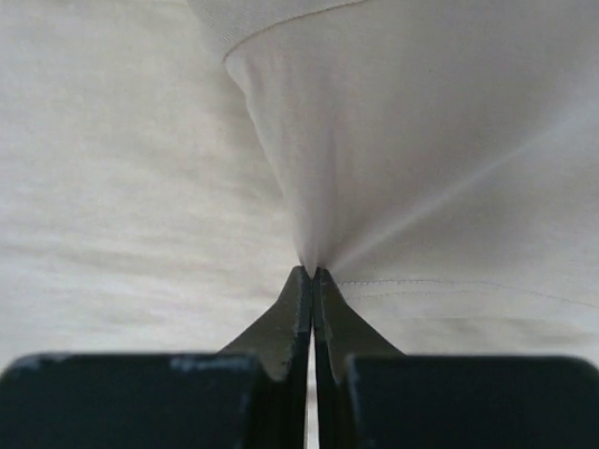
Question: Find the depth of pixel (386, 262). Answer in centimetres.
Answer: 19.0

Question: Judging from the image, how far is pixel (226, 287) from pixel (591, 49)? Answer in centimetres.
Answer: 16.9

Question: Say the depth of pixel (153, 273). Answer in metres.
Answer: 0.208

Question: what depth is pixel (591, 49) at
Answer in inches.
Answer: 5.1

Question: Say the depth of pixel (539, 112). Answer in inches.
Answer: 5.7

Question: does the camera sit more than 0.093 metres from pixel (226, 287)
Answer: Yes.

